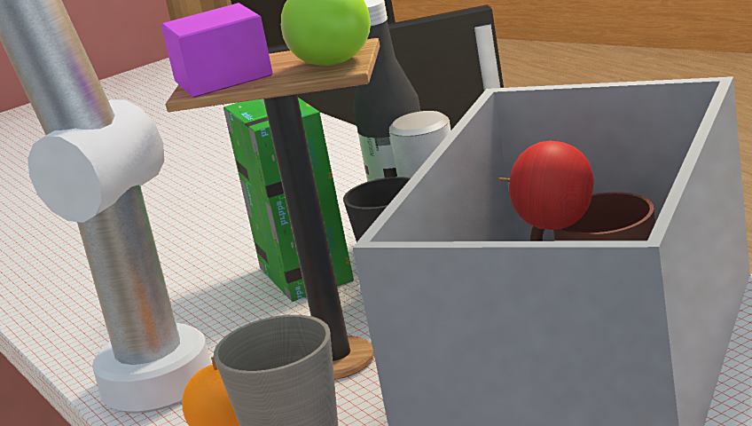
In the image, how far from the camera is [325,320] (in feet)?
3.702

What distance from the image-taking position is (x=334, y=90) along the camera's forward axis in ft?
7.938

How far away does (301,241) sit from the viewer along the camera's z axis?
1.104m

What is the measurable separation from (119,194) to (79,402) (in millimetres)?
196

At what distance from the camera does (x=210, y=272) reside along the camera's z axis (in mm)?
1366

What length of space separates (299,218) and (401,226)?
0.132m

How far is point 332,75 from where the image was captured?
3.349 feet

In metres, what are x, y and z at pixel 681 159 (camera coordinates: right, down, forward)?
(0.242, -0.043, 1.140)

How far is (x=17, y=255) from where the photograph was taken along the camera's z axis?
149.8 centimetres

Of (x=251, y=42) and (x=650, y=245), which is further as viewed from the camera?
(x=251, y=42)

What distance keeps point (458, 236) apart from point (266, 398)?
229mm

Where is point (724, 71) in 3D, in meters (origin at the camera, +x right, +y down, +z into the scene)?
(1.082, -0.438, 4.452)

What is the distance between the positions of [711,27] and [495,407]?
3.877 meters

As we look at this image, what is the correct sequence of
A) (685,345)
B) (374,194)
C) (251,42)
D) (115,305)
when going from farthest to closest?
(374,194), (115,305), (251,42), (685,345)

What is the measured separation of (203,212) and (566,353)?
0.684 meters

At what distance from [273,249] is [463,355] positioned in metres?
0.376

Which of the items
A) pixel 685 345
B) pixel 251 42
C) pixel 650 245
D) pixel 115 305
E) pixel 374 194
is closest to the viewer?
pixel 650 245

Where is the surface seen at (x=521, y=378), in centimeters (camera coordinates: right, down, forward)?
(9.4, 10.7, 92.9)

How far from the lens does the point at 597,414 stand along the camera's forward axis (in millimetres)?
920

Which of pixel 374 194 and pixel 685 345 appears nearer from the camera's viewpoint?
pixel 685 345

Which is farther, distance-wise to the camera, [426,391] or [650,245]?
[426,391]

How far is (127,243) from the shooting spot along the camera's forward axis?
110.0 centimetres

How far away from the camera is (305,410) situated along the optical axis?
3.110 ft
